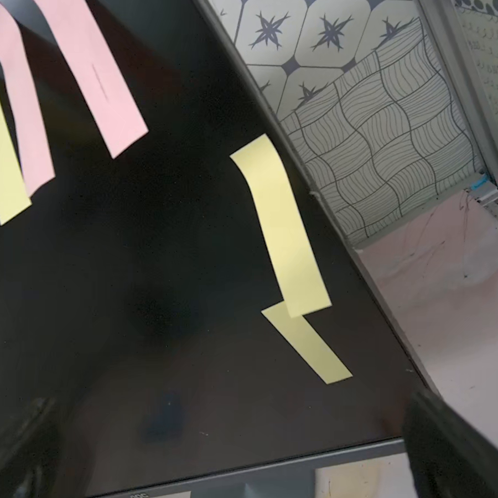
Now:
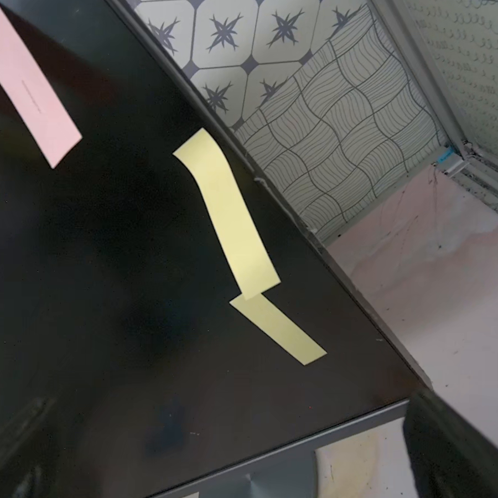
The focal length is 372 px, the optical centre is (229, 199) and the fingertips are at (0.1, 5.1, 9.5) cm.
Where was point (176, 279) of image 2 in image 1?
[190, 269]
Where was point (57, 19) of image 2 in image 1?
[133, 7]
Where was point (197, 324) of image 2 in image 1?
[203, 316]
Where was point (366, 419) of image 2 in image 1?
[375, 447]
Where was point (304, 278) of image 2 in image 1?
[342, 298]
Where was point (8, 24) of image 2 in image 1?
[85, 6]
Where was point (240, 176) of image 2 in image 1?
[297, 188]
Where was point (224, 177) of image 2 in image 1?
[281, 187]
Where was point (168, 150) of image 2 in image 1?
[225, 152]
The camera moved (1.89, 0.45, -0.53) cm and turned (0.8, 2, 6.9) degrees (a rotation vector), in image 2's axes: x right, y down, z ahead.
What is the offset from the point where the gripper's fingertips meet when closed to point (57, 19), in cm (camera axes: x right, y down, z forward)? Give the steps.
Match in image 1: (133, 7)
Lens distortion: small
Corrected for the turn = (133, 7) rotated by (-0.8, -2, -6.9) degrees = (98, 25)
Disparity in x = 98 - 57 = 41 px
Pixels from centre = 98 - 229 = -131 px
Depth = (focal length * move right - pixels from centre * move ahead) / disparity = (372 * 1.89 - (-131) * (-0.53)) / 41 = (703.08 - 69.43) / 41 = 633.65 / 41 = 15.5 cm
Right of the camera: about -7.2 cm
Down from the camera: about -7.0 cm
Offset = (right, down, depth) - fingertips = (-7.2, -7.0, 15.5) - (0.1, 5.1, 9.5) = (-7.3, -12.1, 6.0) cm
Between the fingers? no
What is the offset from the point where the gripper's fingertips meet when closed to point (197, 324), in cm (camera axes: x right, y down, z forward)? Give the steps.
Match in image 1: (203, 316)
Lens distortion: small
Corrected for the turn = (203, 316) rotated by (-0.8, -2, -6.9) degrees = (204, 325)
Disparity in x = 204 - 197 = 7 px, too small to triangulate
Depth by eye: about 23.7 cm
Right of the camera: about -2.0 cm
Down from the camera: about 7.5 cm
Offset = (right, down, depth) - fingertips = (-2.0, 7.5, 23.7) - (0.1, 5.1, 9.5) = (-2.1, 2.4, 14.2) cm
Between the fingers? no
